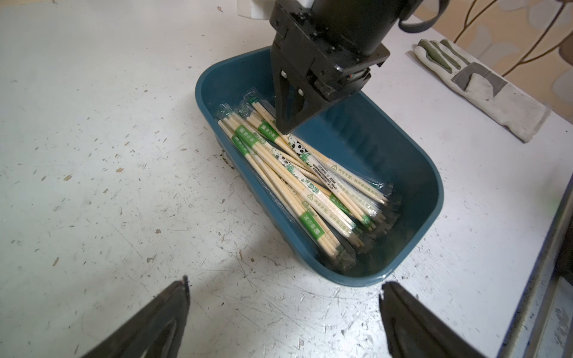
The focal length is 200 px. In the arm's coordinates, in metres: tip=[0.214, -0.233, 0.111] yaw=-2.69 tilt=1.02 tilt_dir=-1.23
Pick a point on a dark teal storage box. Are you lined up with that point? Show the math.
Dark teal storage box: pixel (361, 138)
Going straight down, the gripper lands at: (268, 298)
Error right in the picture ≈ 0.111 m
Error up in the picture ≈ 0.167 m
Picture right, in the arm's axes = (cos(yaw), sin(yaw)) = (cos(-2.69), sin(-2.69)) = (-0.900, -0.436)
Picture up, in the arm's axes = (-sin(yaw), cos(yaw)) = (0.436, -0.900)
Move = error right × picture right + error up × picture up = 0.111 × (-0.900, -0.436) + 0.167 × (0.436, -0.900) = (-0.027, -0.199) m
Goal = tip + move = (0.214, -0.233) + (-0.027, -0.199) = (0.187, -0.432) m
Length of the move = √((-0.027)² + (-0.199)²) = 0.201 m
Lined up (within 0.02 m)? 0.201 ≥ 0.02, so no
